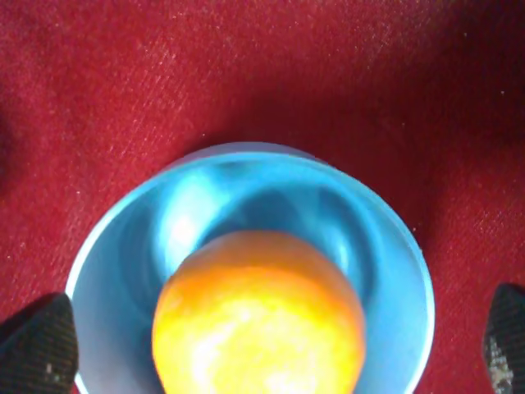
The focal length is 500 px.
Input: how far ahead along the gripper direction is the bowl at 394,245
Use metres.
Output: 0.054 metres in the pointing direction.
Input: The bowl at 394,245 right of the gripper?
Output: yes
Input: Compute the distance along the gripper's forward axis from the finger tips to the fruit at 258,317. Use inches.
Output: Approx. 0.9 inches.
